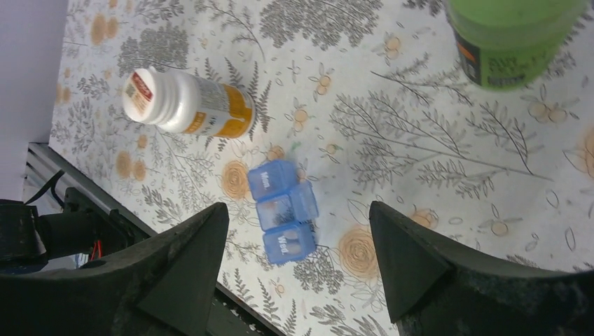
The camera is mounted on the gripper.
| the blue pill box @ (289, 243) side-to-side offset (inches) | left by 0.3 |
| gap fingertips the green bottle @ (510, 31) (inches) | 4.4 |
| end effector to the blue pill box @ (289, 243) axial (inches) | 1.3 |
